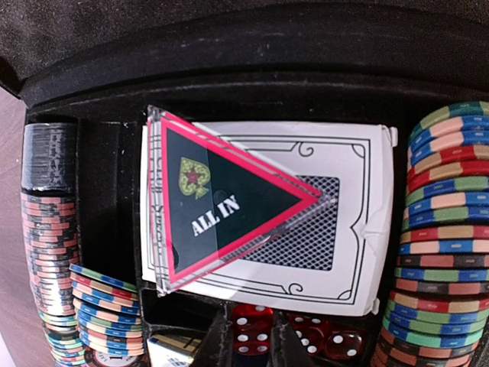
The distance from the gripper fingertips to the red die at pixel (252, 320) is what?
0.4 in

